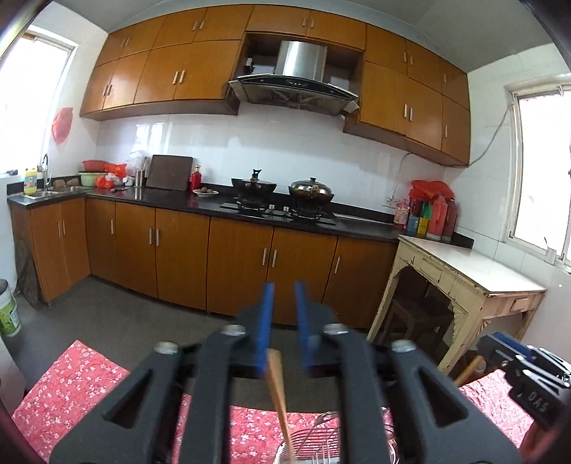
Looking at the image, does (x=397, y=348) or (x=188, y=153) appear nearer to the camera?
(x=397, y=348)

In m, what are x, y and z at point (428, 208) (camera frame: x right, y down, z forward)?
(1.181, -0.193, 1.534)

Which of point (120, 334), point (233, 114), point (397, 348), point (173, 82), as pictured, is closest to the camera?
point (397, 348)

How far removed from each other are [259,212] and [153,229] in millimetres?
679

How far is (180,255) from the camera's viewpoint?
1.24 meters

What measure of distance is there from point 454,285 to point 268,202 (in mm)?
1231

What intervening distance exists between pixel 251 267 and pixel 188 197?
665mm

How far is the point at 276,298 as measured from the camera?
1319mm

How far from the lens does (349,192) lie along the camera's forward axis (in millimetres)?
1713

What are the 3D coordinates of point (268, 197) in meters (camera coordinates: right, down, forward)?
(-0.107, -0.231, 1.449)

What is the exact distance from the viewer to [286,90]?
47.47 inches

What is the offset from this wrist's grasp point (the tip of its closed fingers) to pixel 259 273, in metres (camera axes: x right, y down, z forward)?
(-0.147, 0.206, 1.142)

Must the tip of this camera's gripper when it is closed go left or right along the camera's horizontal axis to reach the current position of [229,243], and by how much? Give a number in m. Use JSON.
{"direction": "left", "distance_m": 0.314}

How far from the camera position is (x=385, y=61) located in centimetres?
112.4

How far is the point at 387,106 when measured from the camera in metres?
1.21

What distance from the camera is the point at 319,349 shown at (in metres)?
0.07

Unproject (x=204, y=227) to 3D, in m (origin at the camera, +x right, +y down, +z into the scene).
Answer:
(-0.458, -0.024, 1.200)

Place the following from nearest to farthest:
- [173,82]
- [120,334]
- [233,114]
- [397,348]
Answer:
[397,348], [120,334], [173,82], [233,114]

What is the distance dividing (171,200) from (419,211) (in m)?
1.90

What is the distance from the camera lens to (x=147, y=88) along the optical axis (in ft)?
3.75

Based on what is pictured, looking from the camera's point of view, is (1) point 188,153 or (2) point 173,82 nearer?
(2) point 173,82

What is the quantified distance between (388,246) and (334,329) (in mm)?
1325

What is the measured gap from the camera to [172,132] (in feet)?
5.17

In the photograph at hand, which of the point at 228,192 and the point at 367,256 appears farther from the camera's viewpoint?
the point at 228,192

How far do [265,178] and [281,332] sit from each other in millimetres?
1129

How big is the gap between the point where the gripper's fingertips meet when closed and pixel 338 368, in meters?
0.07

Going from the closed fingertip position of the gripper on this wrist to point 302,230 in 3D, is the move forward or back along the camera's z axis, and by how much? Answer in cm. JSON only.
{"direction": "forward", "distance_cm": 108.4}
